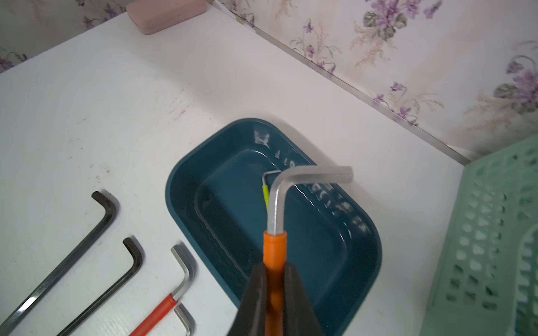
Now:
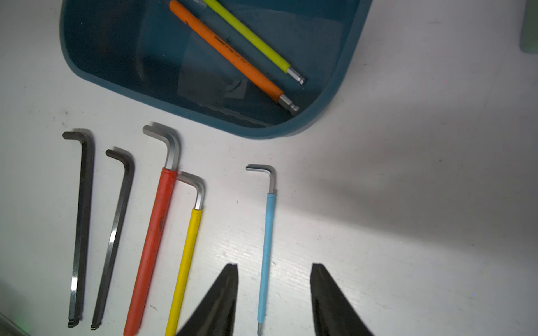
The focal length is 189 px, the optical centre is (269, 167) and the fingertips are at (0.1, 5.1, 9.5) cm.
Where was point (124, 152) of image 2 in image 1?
[141, 251]
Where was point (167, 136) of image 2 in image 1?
[189, 268]
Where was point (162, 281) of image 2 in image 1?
out of view
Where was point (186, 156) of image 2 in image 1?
[191, 291]
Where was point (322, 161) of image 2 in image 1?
out of view
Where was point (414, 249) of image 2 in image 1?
out of view
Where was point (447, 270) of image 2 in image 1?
out of view
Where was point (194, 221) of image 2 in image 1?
out of view
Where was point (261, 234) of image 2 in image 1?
out of view
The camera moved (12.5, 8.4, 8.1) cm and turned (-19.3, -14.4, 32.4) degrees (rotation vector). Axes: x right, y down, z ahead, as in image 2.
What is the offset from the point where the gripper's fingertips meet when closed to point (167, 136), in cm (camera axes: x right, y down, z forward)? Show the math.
Same point in image 1: (189, 268)
Lens distortion: small
With the camera's turn undone = (189, 268) rotated by (19.3, 14.4, -32.4) degrees = (284, 207)
Parallax in x = 284 - 167 = 117 px
Pixels from centre = 284 - 269 = 15 px
Depth = (focal length · move right - pixels from centre · move ahead) / parallax = (189 · 12.5 - 15 · 8.1) / 117 = (2362.5 - 121.5) / 117 = 2241 / 117 = 19.2 cm
Right of the camera ≈ -10.4 cm
Down from the camera ≈ -2.9 cm
Offset = (right, down, depth) - fingertips = (-10.4, -2.9, 19.2) - (0.1, 5.1, 9.5) = (-10.5, -8.0, 9.7) cm
Between the fingers? no
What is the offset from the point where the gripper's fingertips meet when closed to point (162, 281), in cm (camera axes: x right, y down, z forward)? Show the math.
Same point in image 1: out of view, so can't triangulate
Estimated depth ≈ 20.8 cm
Right of the camera ≈ -11.8 cm
Down from the camera ≈ 11.8 cm
Offset = (right, down, depth) - fingertips = (-11.8, 11.8, 20.8) - (0.1, 5.1, 9.5) = (-11.9, 6.7, 11.3) cm
Between the fingers? no
